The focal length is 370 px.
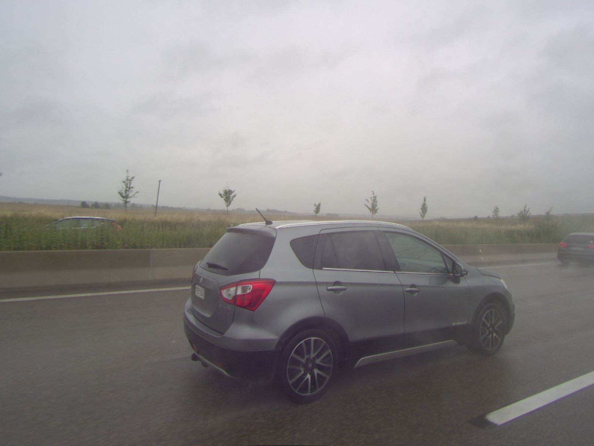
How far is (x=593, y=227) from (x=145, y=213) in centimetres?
3354

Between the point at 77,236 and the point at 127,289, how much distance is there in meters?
8.03

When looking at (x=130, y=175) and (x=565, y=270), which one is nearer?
(x=565, y=270)

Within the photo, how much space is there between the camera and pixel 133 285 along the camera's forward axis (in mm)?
2502

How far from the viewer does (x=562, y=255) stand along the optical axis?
14.9 metres

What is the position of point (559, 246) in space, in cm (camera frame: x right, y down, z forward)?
(1058, 90, 1502)

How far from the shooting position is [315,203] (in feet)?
139

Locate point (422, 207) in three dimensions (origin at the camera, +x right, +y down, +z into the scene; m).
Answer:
(17.48, -2.01, 51.67)

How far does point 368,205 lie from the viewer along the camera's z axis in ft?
155

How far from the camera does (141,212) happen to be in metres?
30.5

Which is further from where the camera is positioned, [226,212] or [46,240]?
[226,212]

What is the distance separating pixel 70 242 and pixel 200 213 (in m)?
24.4

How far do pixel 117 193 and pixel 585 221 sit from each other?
34.9 metres

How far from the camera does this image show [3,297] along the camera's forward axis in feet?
22.7

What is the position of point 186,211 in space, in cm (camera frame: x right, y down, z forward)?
(-1018, -98, 3321)

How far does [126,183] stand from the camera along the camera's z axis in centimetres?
3165

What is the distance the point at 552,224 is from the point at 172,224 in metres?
21.6

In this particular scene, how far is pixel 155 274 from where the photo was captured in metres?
2.54

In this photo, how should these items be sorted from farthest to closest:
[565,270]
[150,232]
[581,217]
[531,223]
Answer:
1. [581,217]
2. [531,223]
3. [565,270]
4. [150,232]

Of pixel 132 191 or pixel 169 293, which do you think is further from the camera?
pixel 132 191

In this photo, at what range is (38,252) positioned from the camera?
8249mm

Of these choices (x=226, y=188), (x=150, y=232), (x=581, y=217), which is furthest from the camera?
(x=226, y=188)

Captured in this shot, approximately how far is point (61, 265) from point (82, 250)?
58 centimetres
